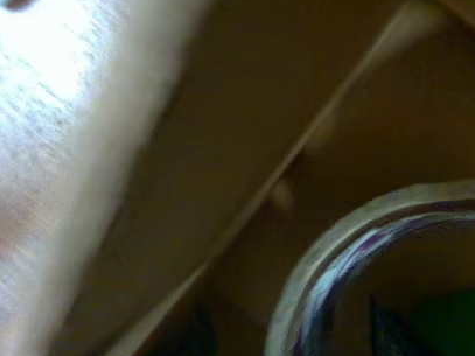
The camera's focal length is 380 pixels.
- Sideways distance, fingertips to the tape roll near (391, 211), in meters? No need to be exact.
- Right by 0.03 m.
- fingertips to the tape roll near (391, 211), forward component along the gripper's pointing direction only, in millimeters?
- 39 mm.
